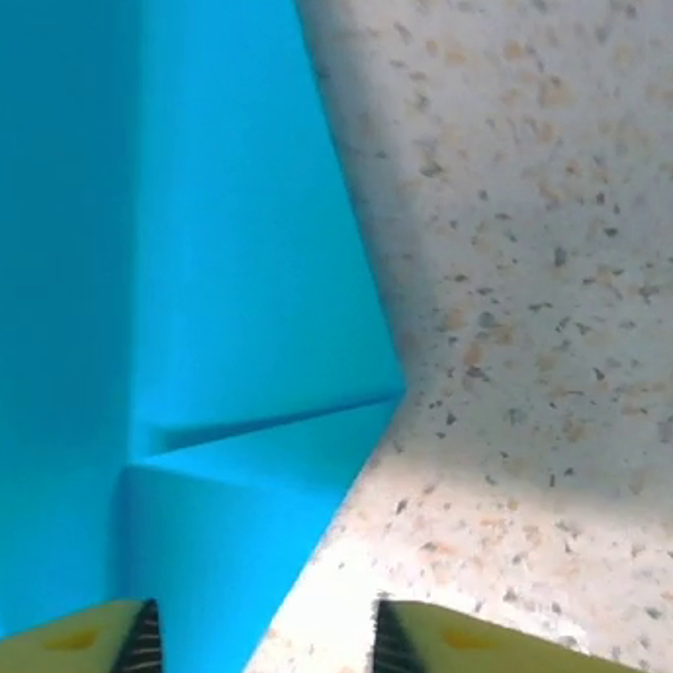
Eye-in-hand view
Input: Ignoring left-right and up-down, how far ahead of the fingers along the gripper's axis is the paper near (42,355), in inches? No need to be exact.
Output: 2 inches
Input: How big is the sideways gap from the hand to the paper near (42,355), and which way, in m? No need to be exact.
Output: 0.04 metres left
